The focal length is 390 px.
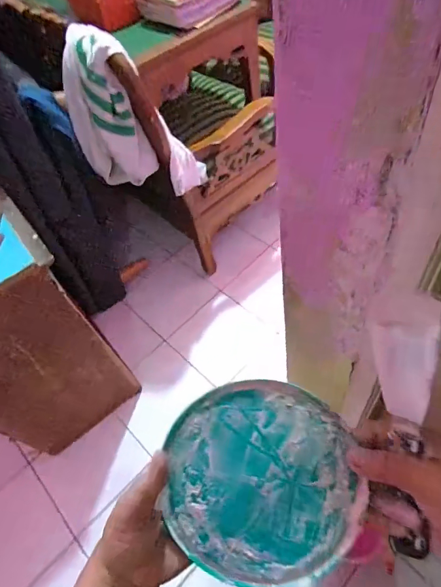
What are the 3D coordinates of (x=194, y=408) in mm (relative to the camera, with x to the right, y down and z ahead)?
(-22, 94, 321)

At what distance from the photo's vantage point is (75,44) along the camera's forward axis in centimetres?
92.2

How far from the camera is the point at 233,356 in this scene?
1.537m

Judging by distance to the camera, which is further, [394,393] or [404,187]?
[404,187]

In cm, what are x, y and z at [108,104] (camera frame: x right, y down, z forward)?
(-27.3, -46.2, 96.3)

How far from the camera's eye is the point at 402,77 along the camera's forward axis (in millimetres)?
284

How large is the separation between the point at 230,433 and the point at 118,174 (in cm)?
97.1

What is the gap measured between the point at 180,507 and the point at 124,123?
94.3cm

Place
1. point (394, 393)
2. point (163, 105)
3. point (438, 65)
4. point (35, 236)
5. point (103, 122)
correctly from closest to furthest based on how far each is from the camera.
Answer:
1. point (438, 65)
2. point (394, 393)
3. point (35, 236)
4. point (103, 122)
5. point (163, 105)

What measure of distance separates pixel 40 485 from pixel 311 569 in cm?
123.5

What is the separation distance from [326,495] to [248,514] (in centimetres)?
6.3

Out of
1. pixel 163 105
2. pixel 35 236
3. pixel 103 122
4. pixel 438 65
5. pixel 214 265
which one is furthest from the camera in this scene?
pixel 214 265

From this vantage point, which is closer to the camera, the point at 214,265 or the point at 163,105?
the point at 163,105

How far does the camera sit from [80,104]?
3.193ft

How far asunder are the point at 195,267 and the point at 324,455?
1245 mm

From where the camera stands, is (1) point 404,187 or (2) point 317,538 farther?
(1) point 404,187

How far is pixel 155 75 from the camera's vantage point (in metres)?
1.124

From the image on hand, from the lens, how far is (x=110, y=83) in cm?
93.0

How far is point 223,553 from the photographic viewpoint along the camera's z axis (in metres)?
0.312

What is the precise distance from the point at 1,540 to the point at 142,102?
52.31 inches

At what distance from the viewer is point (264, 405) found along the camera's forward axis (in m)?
0.313

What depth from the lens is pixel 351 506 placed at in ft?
0.999

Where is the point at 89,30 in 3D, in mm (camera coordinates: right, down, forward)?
(-304, -610, 911)
